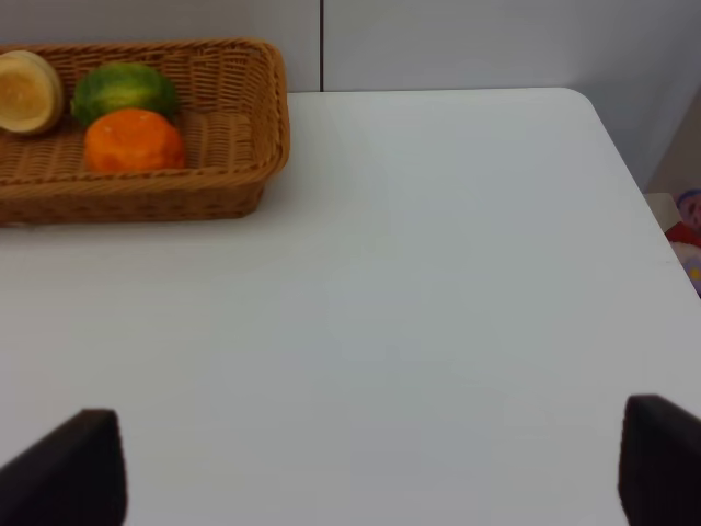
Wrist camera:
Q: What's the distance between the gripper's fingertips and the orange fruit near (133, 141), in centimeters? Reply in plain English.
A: Straight-line range from the fingertips to the orange fruit near (133, 141): 43.5 cm.
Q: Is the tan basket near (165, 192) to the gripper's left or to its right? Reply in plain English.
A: The tan basket near (165, 192) is positioned to the gripper's left.
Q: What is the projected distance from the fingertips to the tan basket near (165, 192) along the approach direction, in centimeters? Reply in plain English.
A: The remaining forward travel before the fingers are even with the tan basket near (165, 192) is 36.3 cm.
